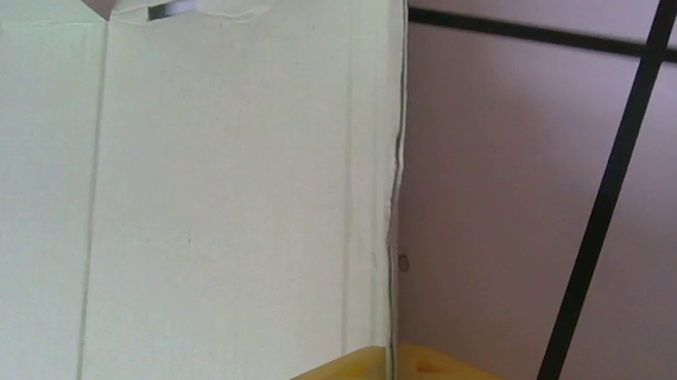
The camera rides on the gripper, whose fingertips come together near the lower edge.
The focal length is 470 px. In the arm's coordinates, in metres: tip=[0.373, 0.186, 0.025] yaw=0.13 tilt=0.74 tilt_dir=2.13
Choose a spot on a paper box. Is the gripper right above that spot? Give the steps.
Paper box: pixel (202, 140)
Where the gripper would land: (411, 361)
Gap right in the picture: about -0.060 m
Gap up in the picture: about 0.058 m
Picture right, in the arm's axes = (cos(yaw), sin(yaw)) = (cos(0.13), sin(0.13)) = (0.992, 0.130)
Picture up, in the arm's axes = (-sin(yaw), cos(yaw)) = (-0.130, 0.992)
Move = gap right * picture right + gap up * picture up = -0.060 * (0.992, 0.130) + 0.058 * (-0.130, 0.992) = (-0.067, 0.050) m
Target = tip + move = (0.373, 0.186) + (-0.067, 0.050) = (0.306, 0.236) m
Length of the move = sqrt((-0.067)^2 + 0.050^2) = 0.084 m
Lined up (within 0.02 m)? 0.084 >= 0.02, so no
